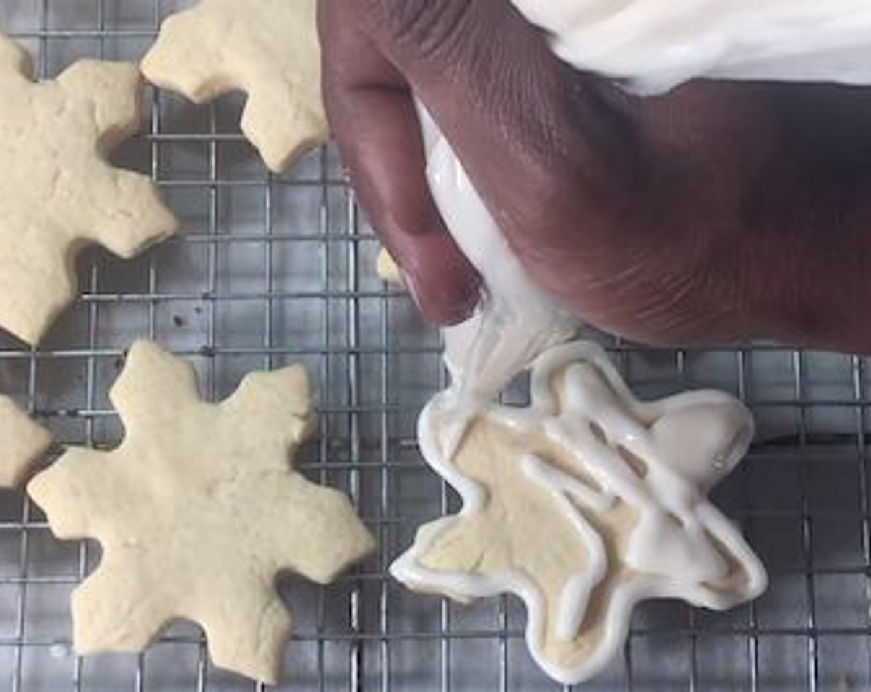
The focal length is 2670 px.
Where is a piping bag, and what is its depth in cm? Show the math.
Pixel: (501, 303)
Edges: (420, 104), (501, 392)
Size in pixels = √((501 − 420)² + (392 − 104)²) = 299 px
Physical size ≈ 5.8 cm
Depth = focal length × physical size / size in pixels = 2670 × 5.8 / 299 = 51.8 cm
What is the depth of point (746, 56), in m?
0.358
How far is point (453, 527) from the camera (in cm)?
57.8
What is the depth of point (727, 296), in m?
0.422
